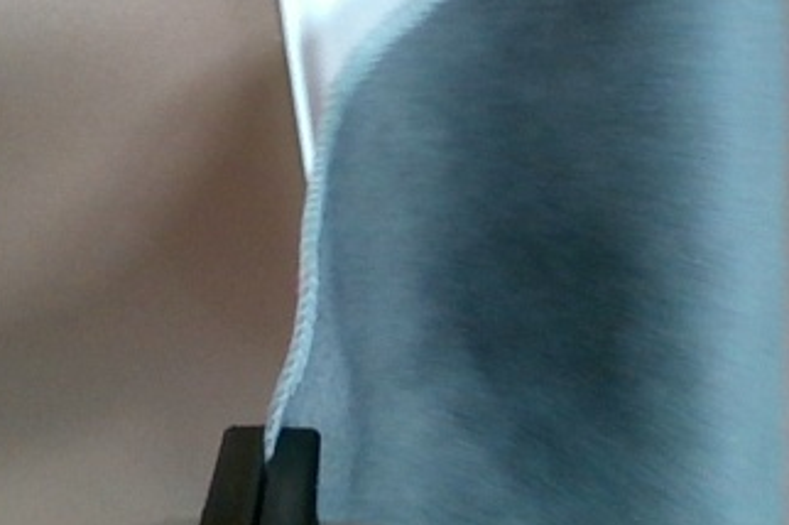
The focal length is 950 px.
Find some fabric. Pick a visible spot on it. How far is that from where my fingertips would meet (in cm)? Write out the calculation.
Where the fingertips would meet: at (269, 482), depth ≈ 16.4 cm
Fabric: at (535, 369), depth ≈ 22.5 cm
Forward = object depth − fingertip depth = 22.5 − 16.4 = 6.1 cm
Right of the fingertips ≈ 5.9 cm
Down from the fingertips ≈ -0.4 cm
Total distance = √(forward² + right² + down²) = √(6.1² + 5.9² + (-0.4)²) = 8.5 cm
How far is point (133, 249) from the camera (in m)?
0.271
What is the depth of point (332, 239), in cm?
23.0
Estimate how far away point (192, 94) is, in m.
0.269
